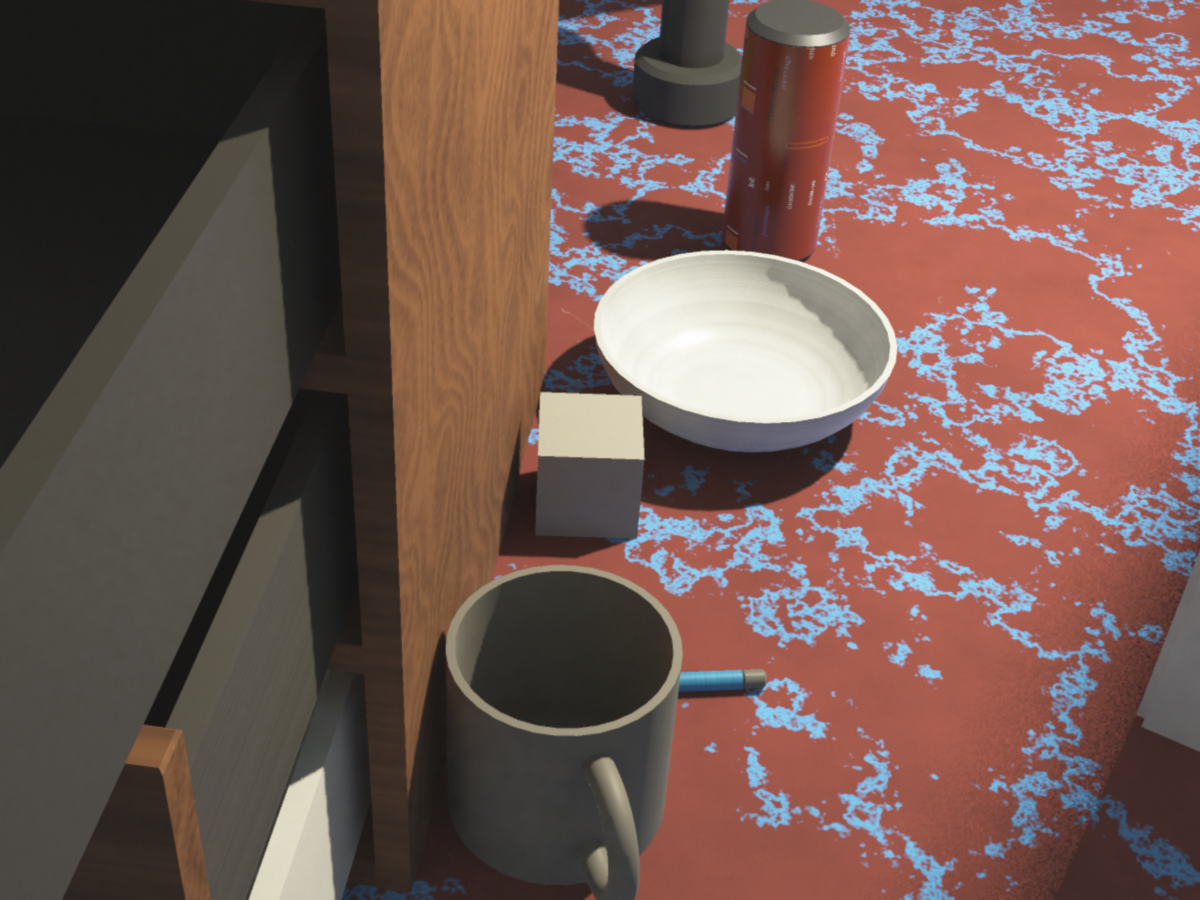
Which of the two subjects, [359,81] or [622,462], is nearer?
[359,81]

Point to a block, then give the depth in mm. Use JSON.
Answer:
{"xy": [589, 465], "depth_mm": 662}

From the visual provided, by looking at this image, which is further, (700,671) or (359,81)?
(700,671)

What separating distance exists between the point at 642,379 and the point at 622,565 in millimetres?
124

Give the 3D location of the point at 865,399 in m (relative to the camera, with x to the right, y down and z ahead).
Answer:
(0.118, -0.022, 0.707)

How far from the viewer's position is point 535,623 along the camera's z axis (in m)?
0.57

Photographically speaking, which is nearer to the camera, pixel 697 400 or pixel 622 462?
pixel 622 462

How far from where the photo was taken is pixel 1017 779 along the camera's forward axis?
593 millimetres

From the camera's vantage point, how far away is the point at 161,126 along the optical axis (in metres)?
0.48

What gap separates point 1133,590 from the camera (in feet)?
2.23

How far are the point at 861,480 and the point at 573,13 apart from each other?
52.6 centimetres

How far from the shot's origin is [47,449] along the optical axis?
253 mm

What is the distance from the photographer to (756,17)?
0.80 m

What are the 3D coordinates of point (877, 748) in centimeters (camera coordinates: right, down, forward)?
(10.5, 11.3, 60.2)

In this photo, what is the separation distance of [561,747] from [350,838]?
0.08 meters

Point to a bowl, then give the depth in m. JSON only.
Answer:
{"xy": [744, 348], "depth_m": 0.797}

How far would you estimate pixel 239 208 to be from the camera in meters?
0.33

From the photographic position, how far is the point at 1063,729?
614 millimetres

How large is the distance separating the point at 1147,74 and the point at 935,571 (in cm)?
56.3
